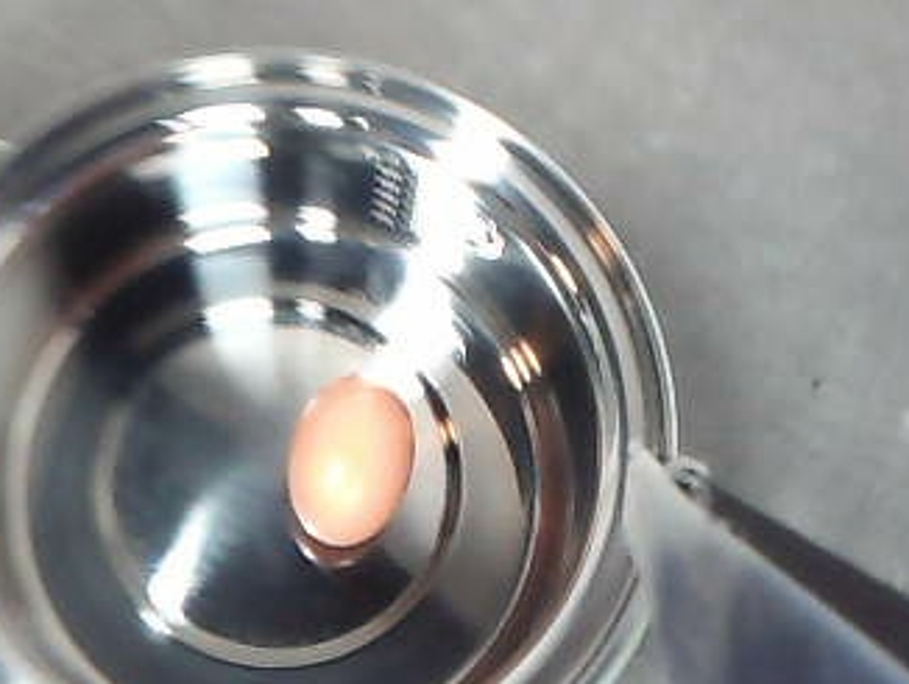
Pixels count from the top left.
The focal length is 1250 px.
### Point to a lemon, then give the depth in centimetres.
Not visible

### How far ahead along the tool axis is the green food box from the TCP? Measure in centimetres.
No green food box in view

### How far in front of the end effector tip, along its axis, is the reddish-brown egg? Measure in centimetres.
23.5 centimeters

